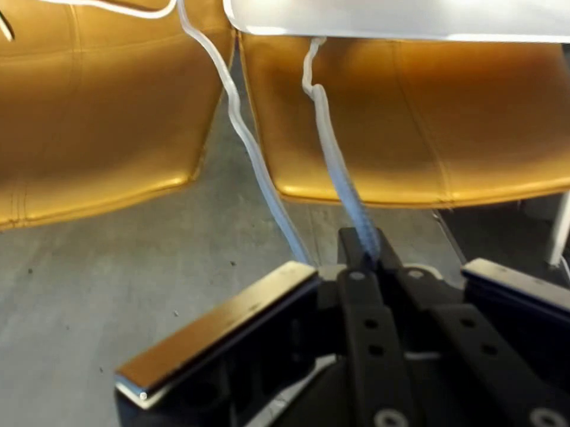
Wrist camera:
(1) The surface at (227, 34) is how far from the camera? Answer in cm. Tell me briefly.
Solution: Roughly 53.4 cm.
(2) The surface at (122, 134) is how far from the camera? Answer in cm. Tell me briefly.
Solution: Roughly 44.6 cm.
(3) The surface at (27, 326) is how far from the camera? Answer in cm. Tell me briefly.
Solution: Roughly 44.7 cm.
(4) The surface at (3, 131) is how far from the camera? Answer in cm. Tell me briefly.
Solution: Roughly 47.6 cm.
(5) The surface at (278, 45) is how far from the camera? Answer in cm. Tell me briefly.
Solution: Roughly 54.6 cm.
(6) The surface at (72, 137) is how far from the camera? Answer in cm. Tell me briefly.
Solution: Roughly 45.8 cm.
(7) What's the depth of the surface at (240, 277) in this frame? Answer in cm. Answer in a sentence.
Solution: That's 47.9 cm.
